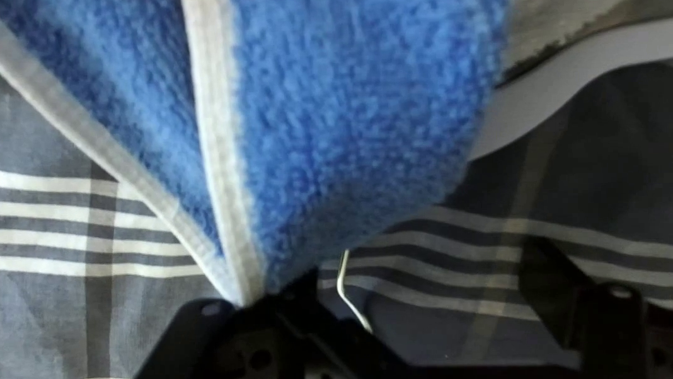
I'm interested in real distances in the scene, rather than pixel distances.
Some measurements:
The direct distance between pixel [103, 300] and pixel [593, 195] works out to 0.182 m.
Pixel [426, 144] and pixel [554, 359] sit about 0.133 m from each other.
The 3D distance between pixel [97, 197] and pixel [70, 116] comes to 0.051 m.
The camera's distance to pixel [593, 195] comes out to 0.157 m.
